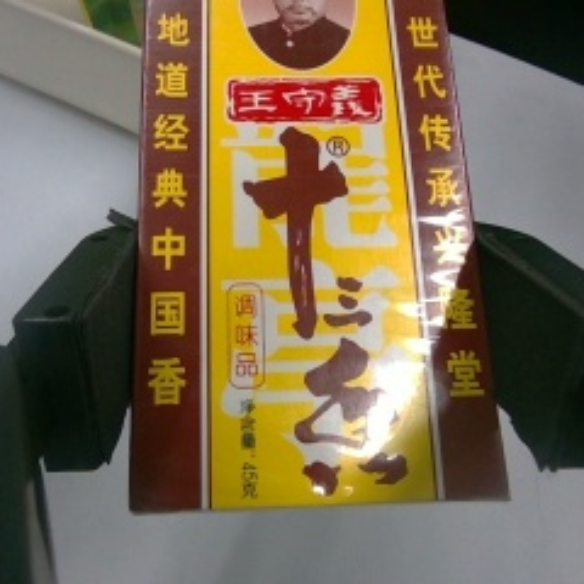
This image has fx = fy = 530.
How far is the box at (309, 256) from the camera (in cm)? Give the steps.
Real span ≈ 5.3 cm
Opposite edges: (139, 256), (475, 256)
Apparent span = 475 − 139 = 336 px
Depth = focal length × real span ÷ apparent span = 530 × 5.3 ÷ 336 = 8.4 cm
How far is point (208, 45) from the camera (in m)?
0.091
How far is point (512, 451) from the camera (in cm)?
18.3
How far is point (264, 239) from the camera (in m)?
0.083
